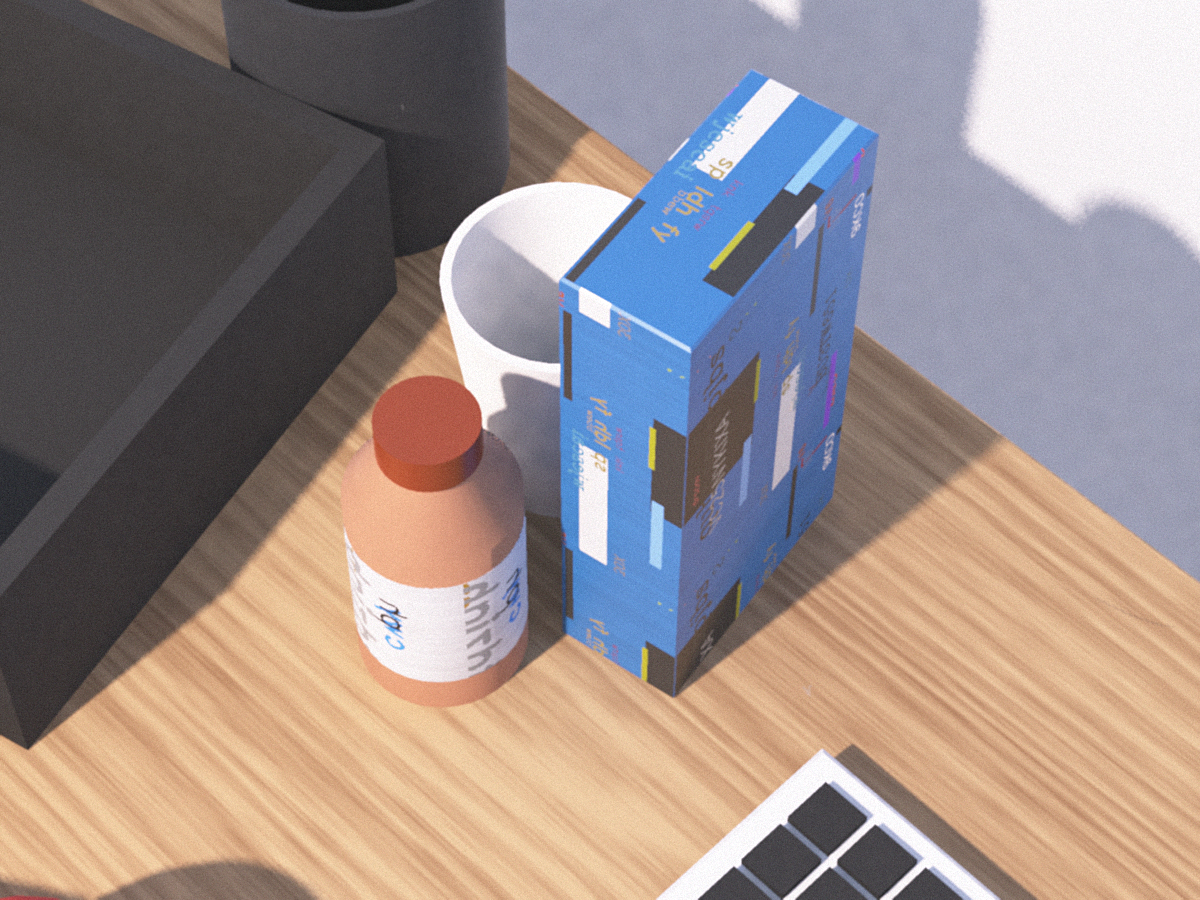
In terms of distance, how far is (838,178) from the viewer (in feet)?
2.41

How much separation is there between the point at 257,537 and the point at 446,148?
14.0 cm

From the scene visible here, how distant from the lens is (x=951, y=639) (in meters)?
0.85

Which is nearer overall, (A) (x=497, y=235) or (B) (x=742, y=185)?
(B) (x=742, y=185)

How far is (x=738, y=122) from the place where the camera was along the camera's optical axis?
744 mm

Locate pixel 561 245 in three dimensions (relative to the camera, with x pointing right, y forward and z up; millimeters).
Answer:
(-12, 854, 62)

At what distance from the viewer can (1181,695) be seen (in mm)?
842

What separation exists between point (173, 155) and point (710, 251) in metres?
0.27

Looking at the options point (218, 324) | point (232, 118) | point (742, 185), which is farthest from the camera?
point (232, 118)

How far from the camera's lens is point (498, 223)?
0.84 metres

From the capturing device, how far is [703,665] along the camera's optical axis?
2.779 feet

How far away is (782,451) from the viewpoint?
0.81 m

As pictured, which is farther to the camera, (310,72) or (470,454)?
(310,72)

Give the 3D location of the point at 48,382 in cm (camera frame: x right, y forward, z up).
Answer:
(-17.7, 90.3, 2.2)

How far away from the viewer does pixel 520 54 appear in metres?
1.49

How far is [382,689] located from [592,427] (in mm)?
132

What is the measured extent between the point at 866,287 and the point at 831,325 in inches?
23.34

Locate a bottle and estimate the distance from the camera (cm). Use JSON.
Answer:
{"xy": [436, 547], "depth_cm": 77.3}
